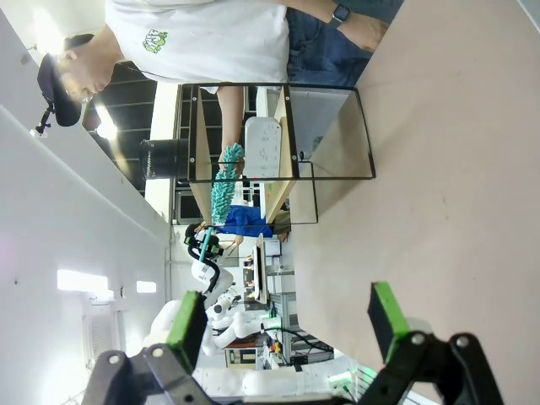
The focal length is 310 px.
<question>Answer this for the image: the point at (112, 171) closer to the camera than the shelf at pixel (283, 122)? Write 1 for yes and 0 for no.</question>
<answer>0</answer>
<question>Answer this for the image: the point at (123, 278) closer to the camera than the point at (159, 251)? Write 1 for yes and 0 for no.</question>
<answer>1</answer>
<question>Answer this for the image: the point at (315, 299) closer to the camera than the point at (445, 235)? Write 1 for yes and 0 for no.</question>
<answer>0</answer>
<question>Answer this for the image: the point at (45, 323) closer to the camera than the point at (302, 302)? Write 1 for yes and 0 for no.</question>
<answer>0</answer>
